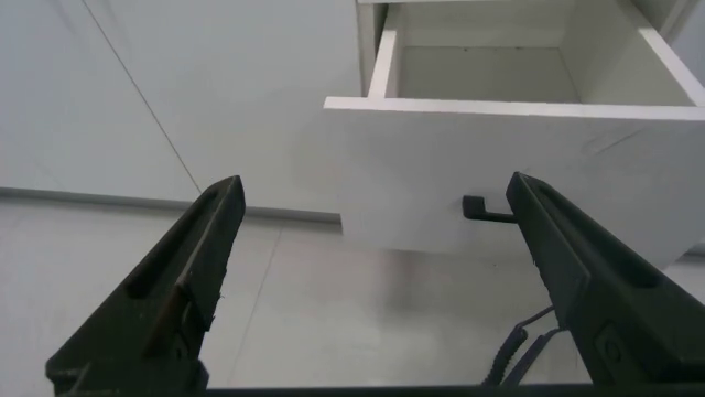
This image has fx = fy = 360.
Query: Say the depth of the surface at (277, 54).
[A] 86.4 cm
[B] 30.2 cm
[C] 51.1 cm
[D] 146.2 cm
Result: [C]
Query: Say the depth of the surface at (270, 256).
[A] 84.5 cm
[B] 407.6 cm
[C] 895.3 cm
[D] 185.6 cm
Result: [A]
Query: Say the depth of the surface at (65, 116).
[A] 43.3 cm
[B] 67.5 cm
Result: [B]
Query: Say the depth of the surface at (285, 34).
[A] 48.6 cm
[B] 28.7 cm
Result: [A]
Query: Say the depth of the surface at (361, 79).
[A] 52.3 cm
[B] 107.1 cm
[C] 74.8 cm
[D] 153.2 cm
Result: [A]
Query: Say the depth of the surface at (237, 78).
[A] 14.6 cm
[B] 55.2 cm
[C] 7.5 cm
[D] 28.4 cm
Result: [B]
